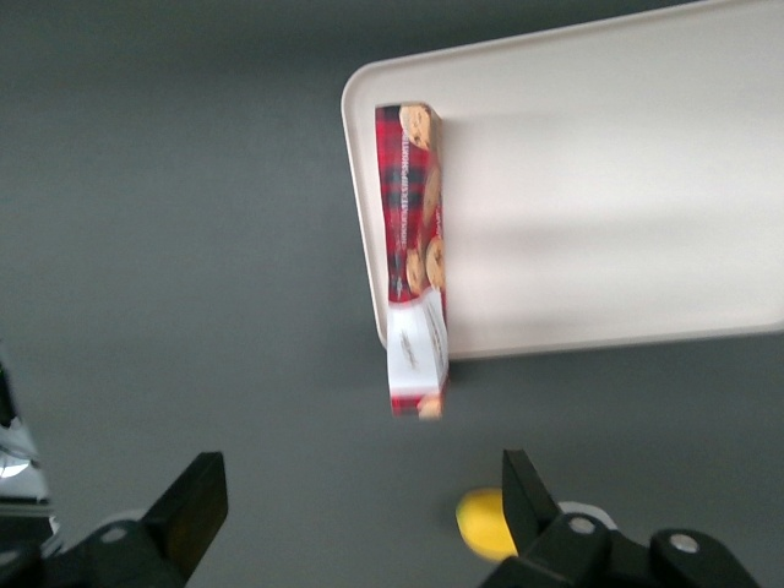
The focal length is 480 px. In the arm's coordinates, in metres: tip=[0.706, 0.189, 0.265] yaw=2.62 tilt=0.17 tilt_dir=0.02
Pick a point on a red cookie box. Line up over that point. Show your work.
Red cookie box: at (412, 251)
Going straight down, the gripper lands at: (413, 311)
Error right in the image ≈ 0.000 m
Error up in the image ≈ 0.043 m
Image right, in the arm's axes = (cos(yaw), sin(yaw)) = (cos(2.62), sin(2.62)) = (-0.867, 0.498)
Image up, in the arm's axes = (-sin(yaw), cos(yaw)) = (-0.498, -0.867)
Move = error right * image right + error up * image up = 0.000 * (-0.867, 0.498) + 0.043 * (-0.498, -0.867) = (-0.021, -0.037) m
Target = tip + move = (0.706, 0.189) + (-0.021, -0.037) = (0.685, 0.152) m
Distance to move = sqrt((-0.021)^2 + (-0.037)^2) = 0.043 m
Lined up to begin with (within 0.02 m)? 0.043 >= 0.02, so no
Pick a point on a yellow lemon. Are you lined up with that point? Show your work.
Yellow lemon: at (483, 521)
Going straight down, the gripper lands at: (413, 311)
Error right in the image ≈ 0.059 m
Error up in the image ≈ -0.217 m
Image right, in the arm's axes = (cos(yaw), sin(yaw)) = (cos(2.62), sin(2.62)) = (-0.867, 0.498)
Image up, in the arm's axes = (-sin(yaw), cos(yaw)) = (-0.498, -0.867)
Move = error right * image right + error up * image up = 0.059 * (-0.867, 0.498) + (-0.217) * (-0.498, -0.867) = (0.057, 0.218) m
Target = tip + move = (0.706, 0.189) + (0.057, 0.218) = (0.763, 0.407) m
Distance to move = sqrt(0.057^2 + 0.218^2) = 0.225 m
Lined up (within 0.02 m)? 0.225 >= 0.02, so no
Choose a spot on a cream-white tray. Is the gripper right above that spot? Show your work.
Cream-white tray: at (613, 184)
Going straight down, the gripper lands at: (413, 311)
Error right in the image ≈ 0.147 m
Error up in the image ≈ 0.085 m
Image right, in the arm's axes = (cos(yaw), sin(yaw)) = (cos(2.62), sin(2.62)) = (-0.867, 0.498)
Image up, in the arm's axes = (-sin(yaw), cos(yaw)) = (-0.498, -0.867)
Move = error right * image right + error up * image up = 0.147 * (-0.867, 0.498) + 0.085 * (-0.498, -0.867) = (-0.170, 0.000) m
Target = tip + move = (0.706, 0.189) + (-0.170, 0.000) = (0.536, 0.189) m
Distance to move = sqrt((-0.170)^2 + 0.000^2) = 0.170 m
Lined up (within 0.02 m)? 0.170 >= 0.02, so no
